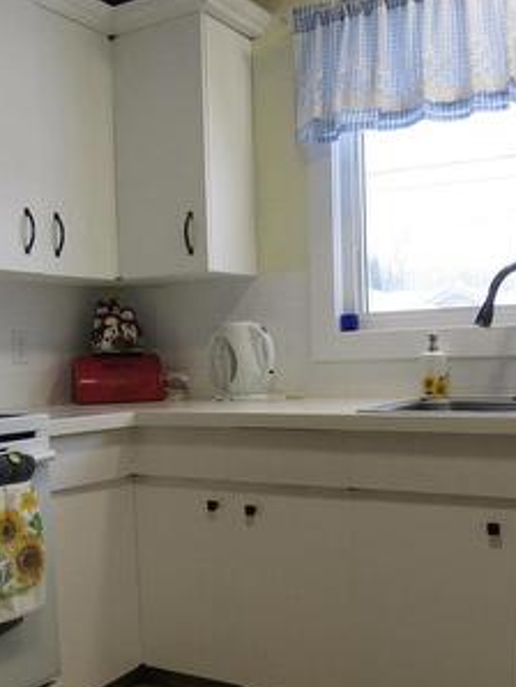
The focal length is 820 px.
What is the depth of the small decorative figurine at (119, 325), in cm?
278.7
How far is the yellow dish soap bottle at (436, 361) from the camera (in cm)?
232.3
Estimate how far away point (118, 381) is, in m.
2.70
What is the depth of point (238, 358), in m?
2.54
